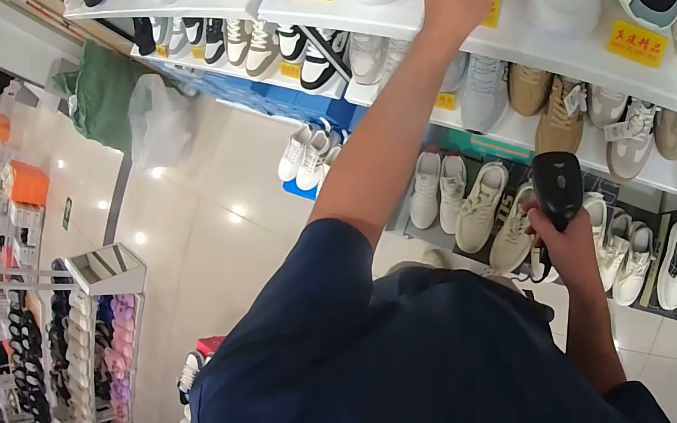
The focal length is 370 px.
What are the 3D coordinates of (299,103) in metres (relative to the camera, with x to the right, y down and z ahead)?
(-0.157, -0.405, 1.374)

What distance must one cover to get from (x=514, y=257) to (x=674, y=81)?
0.708m

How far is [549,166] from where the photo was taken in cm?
39.6

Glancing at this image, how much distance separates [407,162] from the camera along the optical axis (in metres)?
0.388

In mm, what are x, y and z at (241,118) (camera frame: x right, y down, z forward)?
(-541, -489, 1945)

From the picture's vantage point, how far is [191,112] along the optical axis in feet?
6.806

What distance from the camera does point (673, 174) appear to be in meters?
0.585

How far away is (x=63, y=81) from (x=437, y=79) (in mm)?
2200

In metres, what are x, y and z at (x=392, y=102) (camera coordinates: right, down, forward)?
(0.053, -0.109, 0.358)

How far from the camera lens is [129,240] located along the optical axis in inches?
91.10

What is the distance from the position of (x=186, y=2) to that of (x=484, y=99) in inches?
25.79

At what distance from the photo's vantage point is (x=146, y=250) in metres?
2.217

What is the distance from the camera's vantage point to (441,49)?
0.344 meters

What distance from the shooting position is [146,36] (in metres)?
1.188

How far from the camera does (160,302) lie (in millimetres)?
2074

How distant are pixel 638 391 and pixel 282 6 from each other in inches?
29.93
